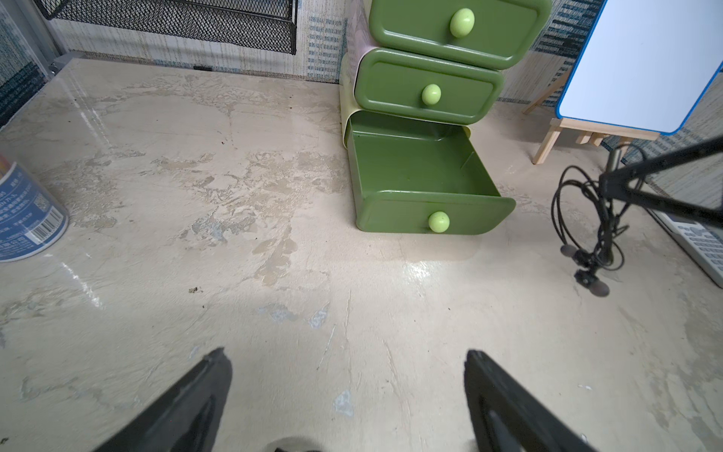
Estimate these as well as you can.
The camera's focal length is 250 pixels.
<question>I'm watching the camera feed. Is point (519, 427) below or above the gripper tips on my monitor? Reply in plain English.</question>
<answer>Point (519, 427) appears below the gripper tips in the camera image.</answer>
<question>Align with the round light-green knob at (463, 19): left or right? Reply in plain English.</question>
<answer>For alignment with the round light-green knob at (463, 19), the direction of travel is right.</answer>
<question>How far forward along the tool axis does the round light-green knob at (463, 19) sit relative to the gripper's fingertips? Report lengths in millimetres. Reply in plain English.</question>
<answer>Only counting the approach direction, the round light-green knob at (463, 19) is forward of the fingertip plane by 253 millimetres.</answer>
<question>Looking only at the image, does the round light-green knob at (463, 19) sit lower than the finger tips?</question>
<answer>No.</answer>
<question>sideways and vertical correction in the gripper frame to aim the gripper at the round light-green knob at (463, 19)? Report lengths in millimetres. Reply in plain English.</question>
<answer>The in-plane displacement from the gripper axis to the round light-green knob at (463, 19) amounts to 117 millimetres right and 142 millimetres up.</answer>
